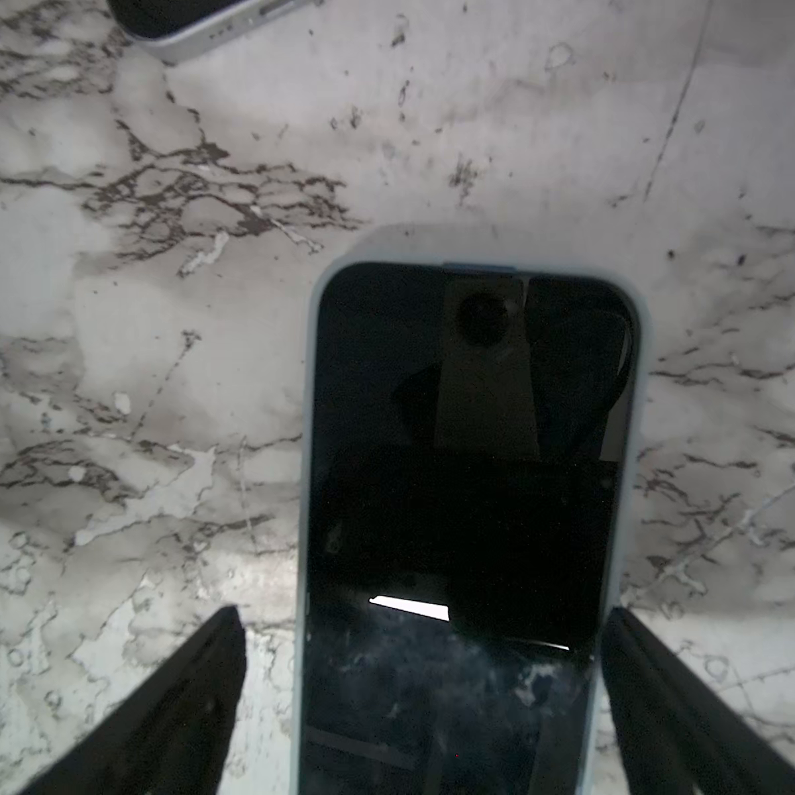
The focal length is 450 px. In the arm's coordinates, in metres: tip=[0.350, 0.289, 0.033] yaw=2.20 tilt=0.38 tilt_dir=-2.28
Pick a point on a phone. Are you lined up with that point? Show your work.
Phone: pixel (469, 448)
Where the gripper would land: (424, 608)
Error right in the picture ≈ 0.010 m
Error up in the picture ≈ 0.036 m
Picture right, in the arm's axes = (cos(yaw), sin(yaw)) = (cos(2.20), sin(2.20)) = (-0.589, 0.808)
Picture up, in the arm's axes = (-sin(yaw), cos(yaw)) = (-0.808, -0.589)
Move = error right · picture right + error up · picture up = 0.010 · (-0.589, 0.808) + 0.036 · (-0.808, -0.589) = (-0.035, -0.013) m
Target = tip + move = (0.350, 0.289) + (-0.035, -0.013) = (0.315, 0.276) m
Length of the move = √((-0.035)² + (-0.013)²) = 0.037 m
Lined up (within 0.02 m)? 0.037 ≥ 0.02, so no
